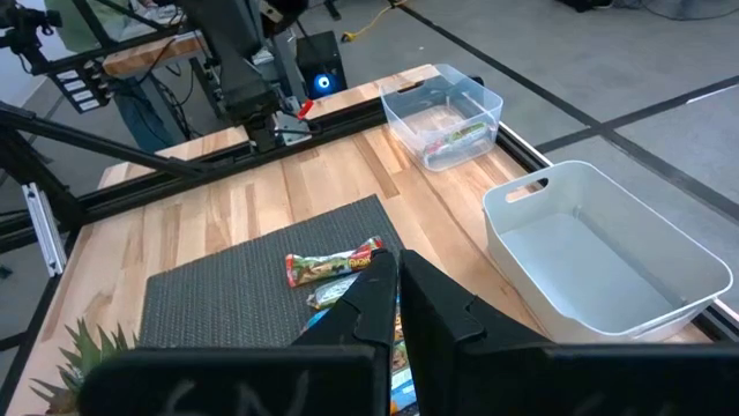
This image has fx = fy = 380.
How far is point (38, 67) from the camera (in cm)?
145.7
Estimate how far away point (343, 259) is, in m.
0.478
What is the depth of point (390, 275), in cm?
8.6
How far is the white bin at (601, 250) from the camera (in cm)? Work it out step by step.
True size ≈ 16.4 cm
Edge pixels: (544, 327), (639, 199)
Apparent size = √((639 − 544)² + (327 − 199)²) = 159 px
Distance = focal length × true size / apparent size = 380 × 16.4 / 159 = 39.2 cm
